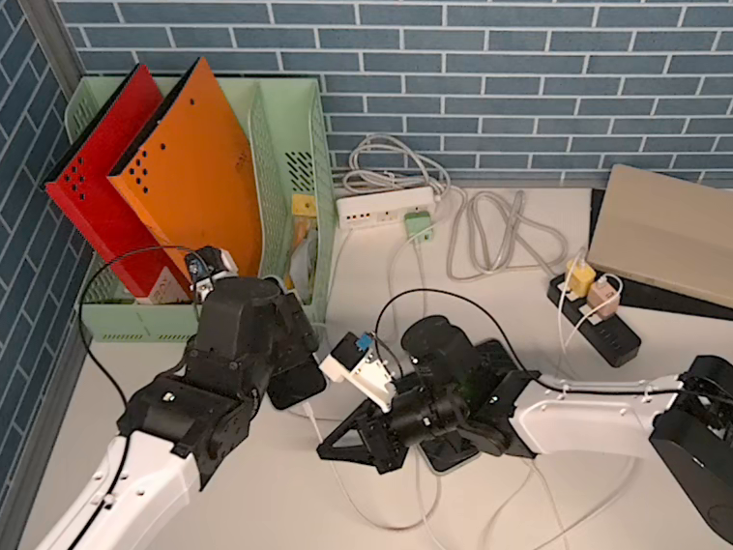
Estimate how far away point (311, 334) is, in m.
0.74
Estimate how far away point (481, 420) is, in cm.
71.8
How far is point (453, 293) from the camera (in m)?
0.85
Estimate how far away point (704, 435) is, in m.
0.52
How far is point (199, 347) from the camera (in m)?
0.60
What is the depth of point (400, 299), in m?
0.83
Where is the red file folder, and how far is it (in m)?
(82, 189), 0.843 m
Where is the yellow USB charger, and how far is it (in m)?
(579, 276), 1.025 m
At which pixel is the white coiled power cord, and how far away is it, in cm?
(484, 228), 117.9 cm
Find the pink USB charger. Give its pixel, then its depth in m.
(603, 296), 1.000 m
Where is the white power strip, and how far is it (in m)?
(378, 210), 1.149 m
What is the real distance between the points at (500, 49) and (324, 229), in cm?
39.8
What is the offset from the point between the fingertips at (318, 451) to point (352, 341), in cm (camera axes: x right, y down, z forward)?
4.3, -13.1, -3.3
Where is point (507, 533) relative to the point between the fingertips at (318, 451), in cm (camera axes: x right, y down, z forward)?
22.1, 11.0, 4.1
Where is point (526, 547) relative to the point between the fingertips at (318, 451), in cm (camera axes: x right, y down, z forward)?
24.3, 12.2, 2.8
